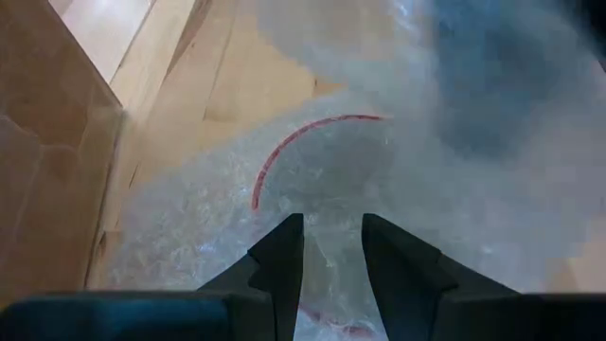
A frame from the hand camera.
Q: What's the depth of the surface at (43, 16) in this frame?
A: 0.168 m
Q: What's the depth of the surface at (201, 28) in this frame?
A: 0.310 m
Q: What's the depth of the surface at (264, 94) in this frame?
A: 0.273 m
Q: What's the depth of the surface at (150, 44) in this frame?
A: 0.296 m
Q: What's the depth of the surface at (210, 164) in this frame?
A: 0.236 m
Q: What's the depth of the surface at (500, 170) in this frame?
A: 0.249 m
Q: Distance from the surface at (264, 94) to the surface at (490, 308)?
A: 0.254 m
